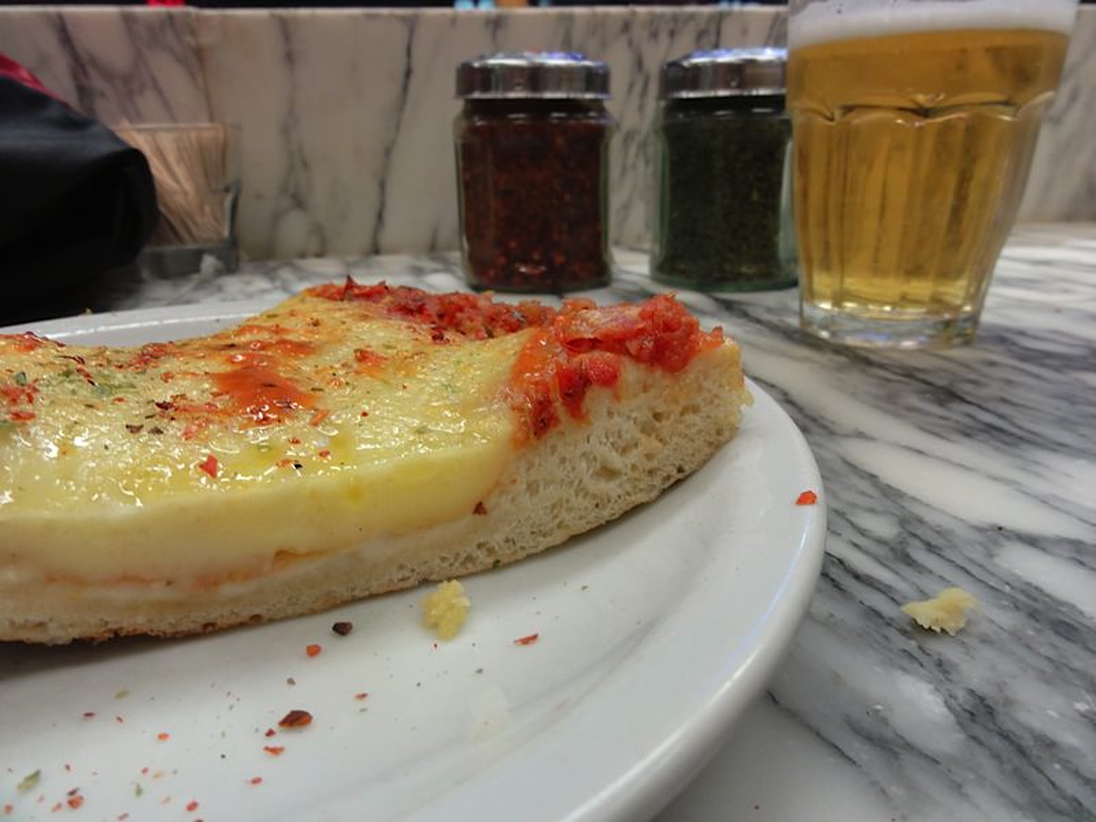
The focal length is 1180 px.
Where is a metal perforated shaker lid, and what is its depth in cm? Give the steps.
Position in the image: (532, 76)
Edges: (456, 76), (607, 76)
Span in pixels = 607 - 456 = 151 px
True span ≈ 6.4 cm
Depth = focal length * true span / span in pixels = 1180 * 6.4 / 151 = 50.0 cm
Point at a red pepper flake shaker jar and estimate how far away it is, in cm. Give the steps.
Position in the image: (533, 173)
Edges: (530, 52), (536, 291)
Span in pixels = sqrt((536 - 530)^2 + (291 - 52)^2) = 239 px
True span ≈ 10.4 cm
Depth = focal length * true span / span in pixels = 1180 * 10.4 / 239 = 51.3 cm
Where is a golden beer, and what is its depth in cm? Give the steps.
Position in the image: (911, 173)
Edges: (854, 340), (963, 28)
Span in pixels = sqrt((963 - 854)^2 + (340 - 28)^2) = 330 px
True span ≈ 11.9 cm
Depth = focal length * true span / span in pixels = 1180 * 11.9 / 330 = 42.6 cm
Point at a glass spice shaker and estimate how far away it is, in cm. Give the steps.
Position in the image: (722, 171)
Edges: (722, 289), (725, 51)
Span in pixels = sqrt((725 - 722)^2 + (289 - 51)^2) = 238 px
True span ≈ 10.4 cm
Depth = focal length * true span / span in pixels = 1180 * 10.4 / 238 = 51.6 cm
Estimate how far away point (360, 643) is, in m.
0.284
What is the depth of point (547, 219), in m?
0.521
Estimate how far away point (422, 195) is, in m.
0.658
